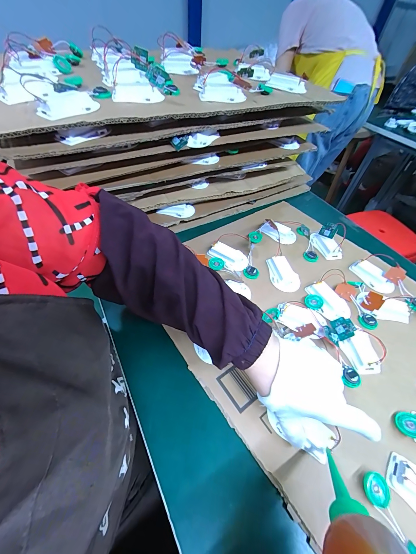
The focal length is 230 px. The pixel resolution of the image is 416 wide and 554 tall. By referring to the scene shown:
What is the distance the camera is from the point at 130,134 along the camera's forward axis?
0.341 meters

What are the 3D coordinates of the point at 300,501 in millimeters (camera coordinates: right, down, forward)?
(96, 231, 237)

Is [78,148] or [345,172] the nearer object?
[78,148]

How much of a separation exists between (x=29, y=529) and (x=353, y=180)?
1715mm

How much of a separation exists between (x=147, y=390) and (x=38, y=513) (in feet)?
0.534

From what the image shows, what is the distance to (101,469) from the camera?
0.172 meters

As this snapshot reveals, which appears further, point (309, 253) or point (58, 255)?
point (309, 253)

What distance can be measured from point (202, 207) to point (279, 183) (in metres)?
0.197

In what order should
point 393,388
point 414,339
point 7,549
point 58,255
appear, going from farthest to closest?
1. point 414,339
2. point 393,388
3. point 58,255
4. point 7,549

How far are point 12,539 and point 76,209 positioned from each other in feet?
0.733

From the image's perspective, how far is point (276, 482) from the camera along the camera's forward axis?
0.247 metres

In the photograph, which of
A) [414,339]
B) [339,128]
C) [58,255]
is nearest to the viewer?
[58,255]

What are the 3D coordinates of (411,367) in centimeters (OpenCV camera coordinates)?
(29.3, 13.1, 33.1)

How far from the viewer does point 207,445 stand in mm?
269

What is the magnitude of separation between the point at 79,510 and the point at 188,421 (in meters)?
0.145

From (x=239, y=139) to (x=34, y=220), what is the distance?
37.0 cm

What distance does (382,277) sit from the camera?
16.39 inches

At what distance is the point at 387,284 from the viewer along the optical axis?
0.414m

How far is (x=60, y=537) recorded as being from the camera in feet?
0.462

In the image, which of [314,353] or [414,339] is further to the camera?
[414,339]

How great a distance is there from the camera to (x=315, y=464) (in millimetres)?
257

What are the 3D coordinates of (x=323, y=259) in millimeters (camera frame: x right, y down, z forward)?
(233, -35, 464)

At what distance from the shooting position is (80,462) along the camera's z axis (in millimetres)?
163
